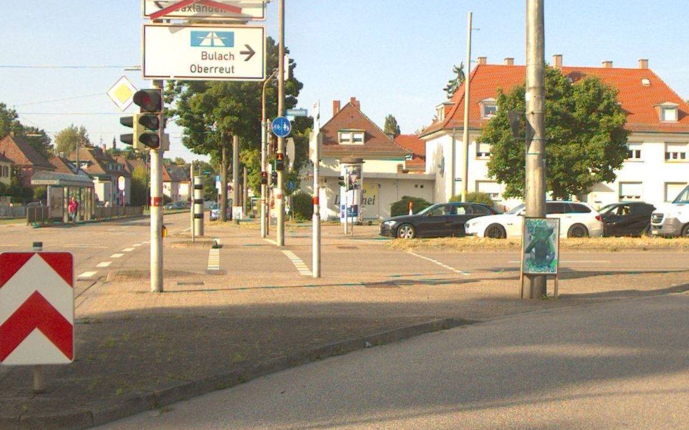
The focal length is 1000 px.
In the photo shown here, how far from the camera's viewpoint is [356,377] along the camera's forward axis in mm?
8696

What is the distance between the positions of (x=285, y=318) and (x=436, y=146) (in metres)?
63.7

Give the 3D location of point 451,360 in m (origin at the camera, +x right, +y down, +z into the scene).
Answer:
(1.05, 1.36, 9.74)

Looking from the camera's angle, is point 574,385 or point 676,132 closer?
point 574,385

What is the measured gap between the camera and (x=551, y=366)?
31.1 feet

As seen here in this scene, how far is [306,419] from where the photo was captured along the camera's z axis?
7048 mm

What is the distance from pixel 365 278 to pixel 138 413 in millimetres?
12625

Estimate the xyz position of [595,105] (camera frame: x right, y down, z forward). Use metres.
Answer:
(14.59, -6.07, 57.29)

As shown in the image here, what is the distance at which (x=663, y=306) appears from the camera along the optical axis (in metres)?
15.1

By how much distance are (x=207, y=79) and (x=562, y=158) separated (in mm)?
43144

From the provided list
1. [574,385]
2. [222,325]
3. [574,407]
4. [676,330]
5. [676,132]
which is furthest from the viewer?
[676,132]

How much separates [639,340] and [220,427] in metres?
6.37

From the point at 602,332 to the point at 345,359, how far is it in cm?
400

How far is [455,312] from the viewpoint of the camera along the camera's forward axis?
537 inches

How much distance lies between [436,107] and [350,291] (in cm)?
6048

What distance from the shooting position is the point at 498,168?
189 ft

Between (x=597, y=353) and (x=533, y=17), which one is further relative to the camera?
(x=533, y=17)

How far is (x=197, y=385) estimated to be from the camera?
25.7 ft

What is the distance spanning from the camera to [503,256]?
2673cm

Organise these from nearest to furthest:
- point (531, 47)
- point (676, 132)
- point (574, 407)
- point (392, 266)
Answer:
point (574, 407) < point (531, 47) < point (392, 266) < point (676, 132)

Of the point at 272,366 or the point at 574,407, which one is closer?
the point at 574,407

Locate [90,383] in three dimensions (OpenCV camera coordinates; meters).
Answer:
(-1.87, 1.19, 7.51)

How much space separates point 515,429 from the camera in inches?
268
